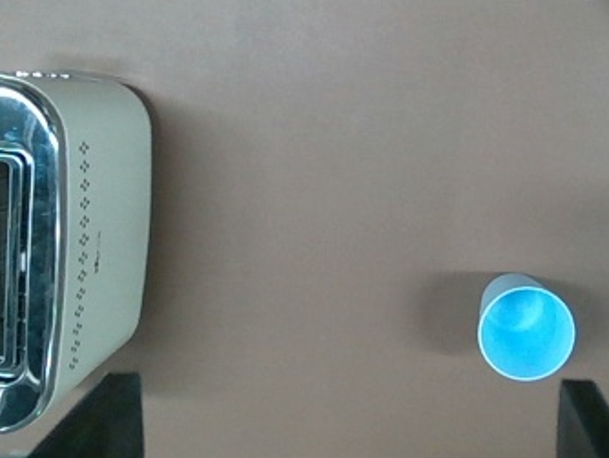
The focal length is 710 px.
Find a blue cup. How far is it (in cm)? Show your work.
Location: (526, 323)
Endpoints: (478, 327), (575, 327)
Size in the image = 575 - 478 = 97 px
Physical size ≈ 8.2 cm
Distance = focal length * physical size / size in the image = 710 * 8.2 / 97 = 60.0 cm
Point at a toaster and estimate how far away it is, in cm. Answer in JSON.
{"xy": [35, 159], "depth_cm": 46.6}
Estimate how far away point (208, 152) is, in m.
0.641
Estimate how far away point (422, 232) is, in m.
0.642
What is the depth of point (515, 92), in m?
0.628
